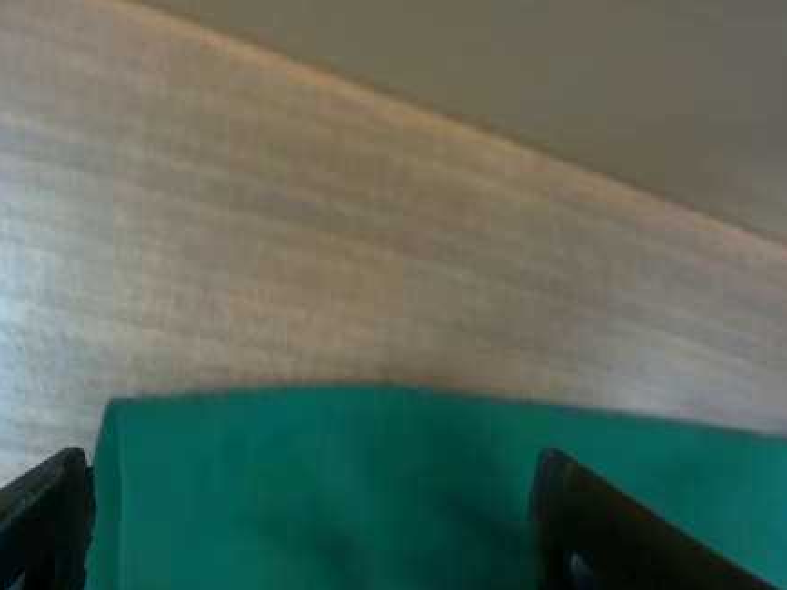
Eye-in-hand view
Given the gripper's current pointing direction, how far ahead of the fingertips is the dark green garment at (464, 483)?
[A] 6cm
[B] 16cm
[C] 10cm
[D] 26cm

B

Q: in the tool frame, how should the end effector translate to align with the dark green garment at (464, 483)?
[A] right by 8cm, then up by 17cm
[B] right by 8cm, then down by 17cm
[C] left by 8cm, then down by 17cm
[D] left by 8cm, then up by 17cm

B

